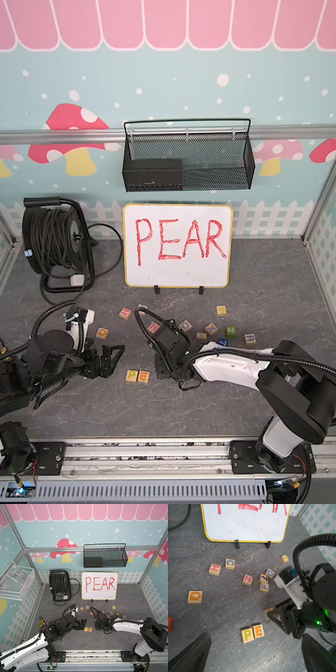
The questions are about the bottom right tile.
how much further forward from the gripper tips to the block at pixel (266, 612) Around 17.6 centimeters
How far left/right must the TCP travel to sit in line with the block at pixel (266, 612)? 3.7 centimeters to the right
